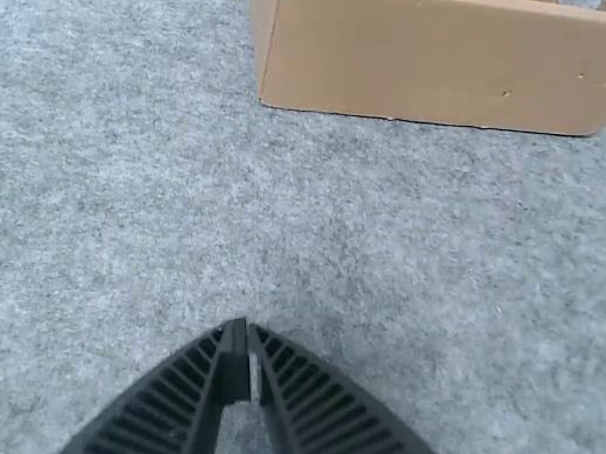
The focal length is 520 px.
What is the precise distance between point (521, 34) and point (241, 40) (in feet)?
0.444

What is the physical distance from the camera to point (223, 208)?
217 mm

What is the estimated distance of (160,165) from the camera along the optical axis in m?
0.222

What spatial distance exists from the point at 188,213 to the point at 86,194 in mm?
40

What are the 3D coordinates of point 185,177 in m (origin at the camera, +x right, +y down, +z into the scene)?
(-0.050, -0.021, 0.222)

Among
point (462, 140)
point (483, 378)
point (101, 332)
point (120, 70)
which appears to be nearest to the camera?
point (101, 332)

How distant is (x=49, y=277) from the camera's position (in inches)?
7.21

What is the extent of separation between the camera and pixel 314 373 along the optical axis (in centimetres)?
10.4

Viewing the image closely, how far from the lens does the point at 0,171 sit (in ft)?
0.665

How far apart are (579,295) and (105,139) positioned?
21.5 centimetres

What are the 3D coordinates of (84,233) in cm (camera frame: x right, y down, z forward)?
(-8.3, 0.2, 19.6)

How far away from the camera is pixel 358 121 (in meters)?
0.265

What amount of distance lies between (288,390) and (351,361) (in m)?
0.096

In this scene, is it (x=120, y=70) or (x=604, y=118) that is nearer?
(x=120, y=70)

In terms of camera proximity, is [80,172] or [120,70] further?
[120,70]

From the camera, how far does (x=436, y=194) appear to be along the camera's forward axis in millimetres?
249

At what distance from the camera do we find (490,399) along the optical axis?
196 mm

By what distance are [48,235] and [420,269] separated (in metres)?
0.147

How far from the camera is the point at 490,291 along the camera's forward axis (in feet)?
0.734

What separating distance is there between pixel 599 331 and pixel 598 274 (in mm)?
30

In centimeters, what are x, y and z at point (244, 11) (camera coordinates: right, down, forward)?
(-3.3, -12.0, 29.6)

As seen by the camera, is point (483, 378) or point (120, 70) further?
point (120, 70)

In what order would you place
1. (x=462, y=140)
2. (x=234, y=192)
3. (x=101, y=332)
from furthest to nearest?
1. (x=462, y=140)
2. (x=234, y=192)
3. (x=101, y=332)
